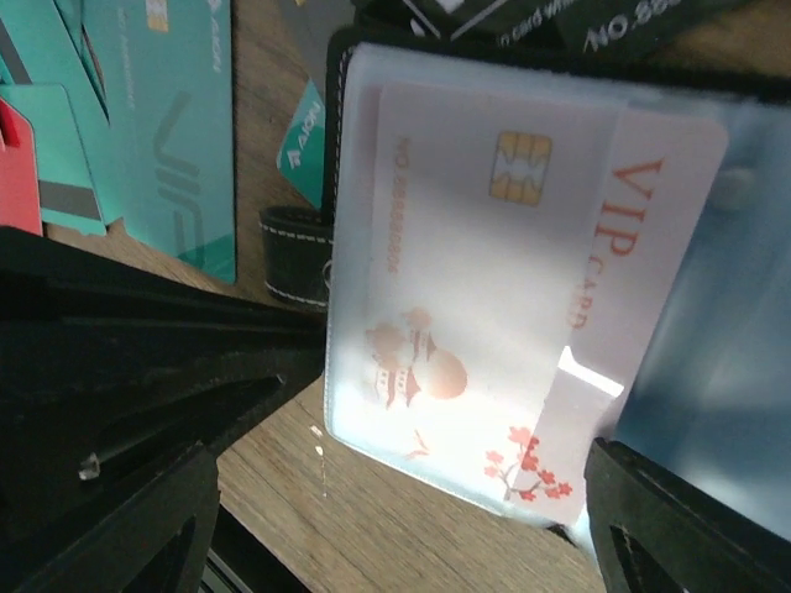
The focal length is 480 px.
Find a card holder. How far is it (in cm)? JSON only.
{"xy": [687, 141], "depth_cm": 6.8}
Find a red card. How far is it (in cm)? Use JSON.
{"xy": [20, 210], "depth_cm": 21.7}
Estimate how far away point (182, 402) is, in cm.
12.6
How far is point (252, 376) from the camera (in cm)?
11.6
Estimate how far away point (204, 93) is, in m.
0.131
